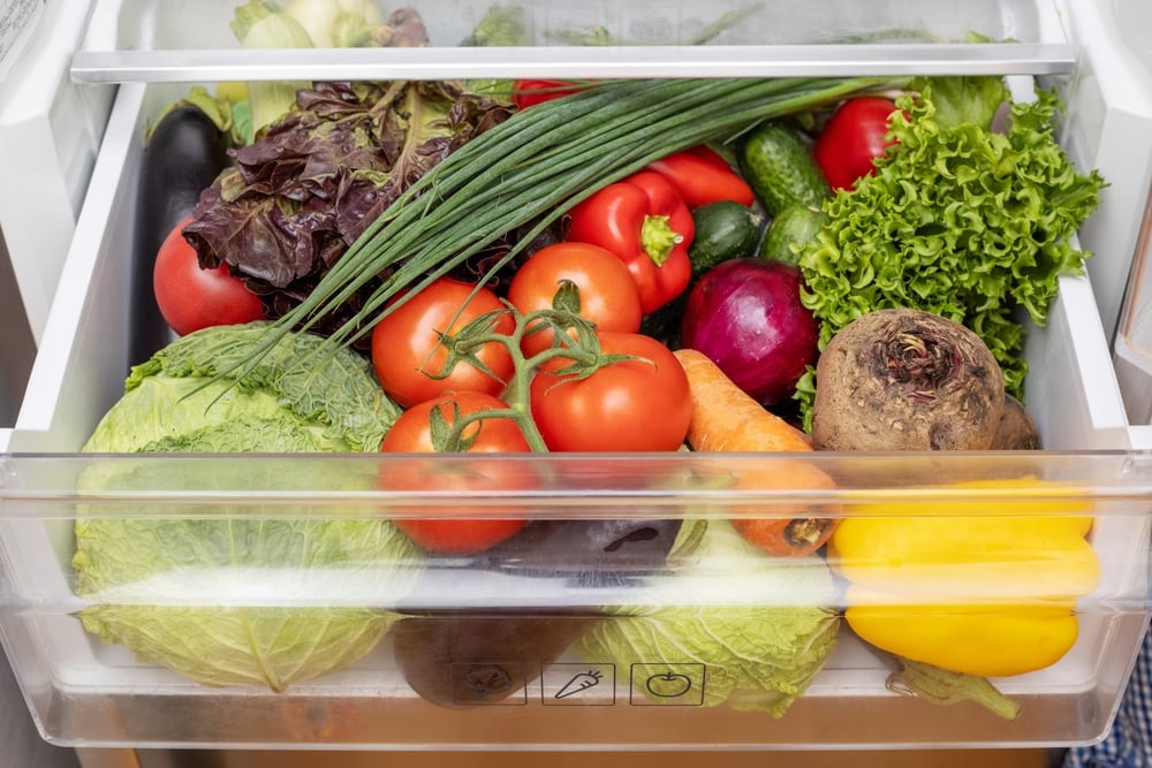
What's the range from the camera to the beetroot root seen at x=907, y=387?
Somewhere near 72.9 cm.

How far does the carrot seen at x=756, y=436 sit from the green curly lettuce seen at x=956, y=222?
About 14.6 cm apart.

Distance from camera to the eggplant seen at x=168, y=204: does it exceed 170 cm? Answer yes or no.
No

